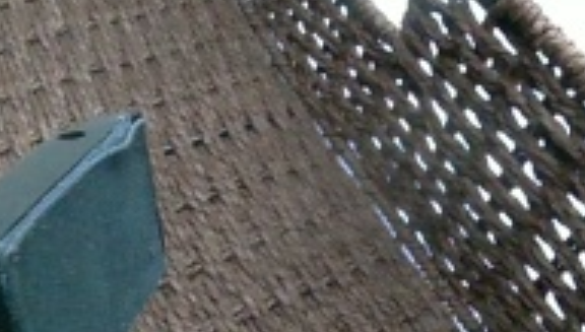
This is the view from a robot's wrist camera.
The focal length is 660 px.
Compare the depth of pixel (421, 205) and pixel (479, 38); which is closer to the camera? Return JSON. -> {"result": "pixel (479, 38)"}
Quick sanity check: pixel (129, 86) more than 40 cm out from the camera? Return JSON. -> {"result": false}
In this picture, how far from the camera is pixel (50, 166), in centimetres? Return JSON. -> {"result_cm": 8.7}
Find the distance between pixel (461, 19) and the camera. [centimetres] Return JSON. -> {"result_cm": 18.6}
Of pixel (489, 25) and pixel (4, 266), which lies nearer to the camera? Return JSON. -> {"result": "pixel (4, 266)"}
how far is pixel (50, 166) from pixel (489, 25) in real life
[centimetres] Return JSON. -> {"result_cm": 12.6}
